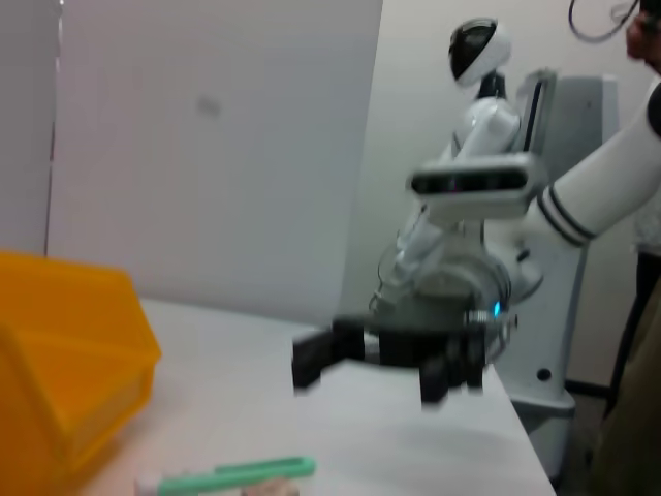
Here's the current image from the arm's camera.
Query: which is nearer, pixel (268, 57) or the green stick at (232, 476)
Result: green stick at (232, 476)
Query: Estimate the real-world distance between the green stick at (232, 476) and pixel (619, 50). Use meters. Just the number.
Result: 2.51
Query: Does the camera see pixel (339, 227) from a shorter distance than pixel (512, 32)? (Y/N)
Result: Y
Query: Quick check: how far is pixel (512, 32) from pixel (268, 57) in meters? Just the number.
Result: 1.94
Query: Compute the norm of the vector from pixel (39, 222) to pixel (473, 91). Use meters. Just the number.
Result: 1.98
